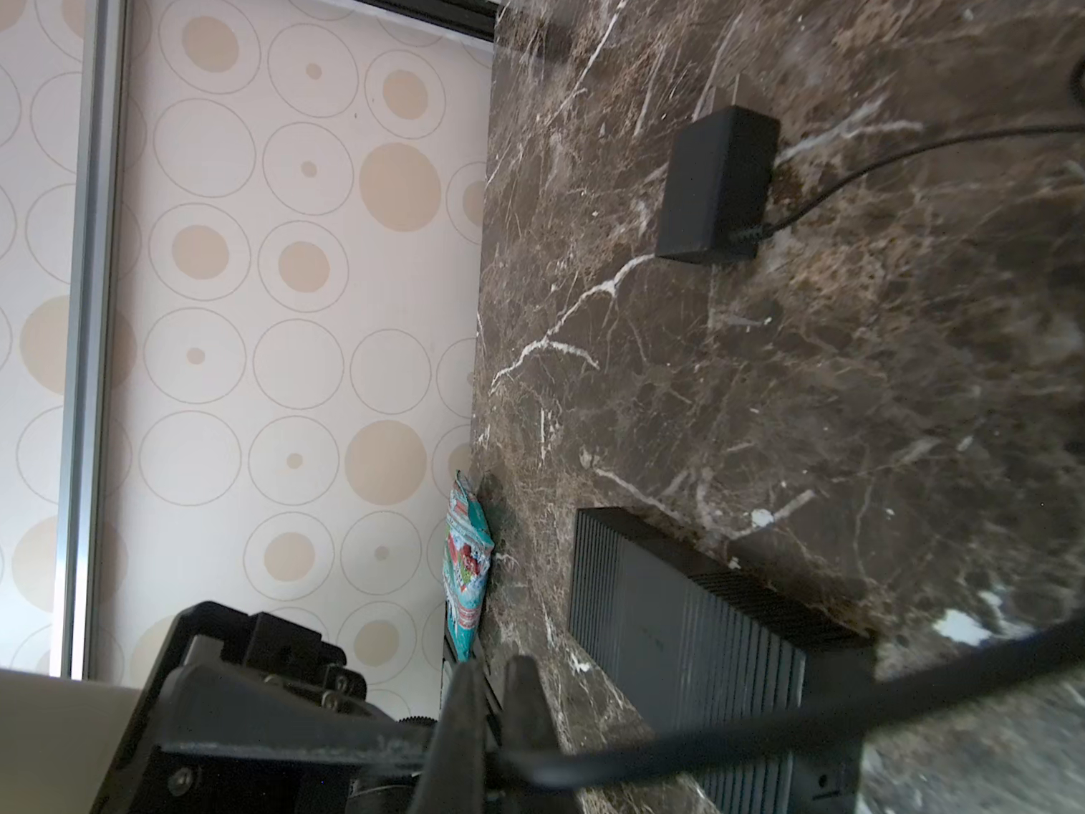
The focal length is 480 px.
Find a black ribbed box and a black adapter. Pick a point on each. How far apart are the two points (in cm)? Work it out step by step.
Black ribbed box: pixel (706, 647), depth ~ 16.9 cm
Black adapter: pixel (725, 145), depth ~ 17.7 cm
Difference across the image ~ 16.9 cm
Depth difference = 17.7 - 16.9 = 0.8 cm
Straight-line distance = sqrt(difference across the image**2 + depth difference**2) = sqrt(16.9**2 + 0.8**2) = 16.9 cm
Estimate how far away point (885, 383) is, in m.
0.143
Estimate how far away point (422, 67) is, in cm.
63.1
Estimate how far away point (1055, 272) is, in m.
0.109
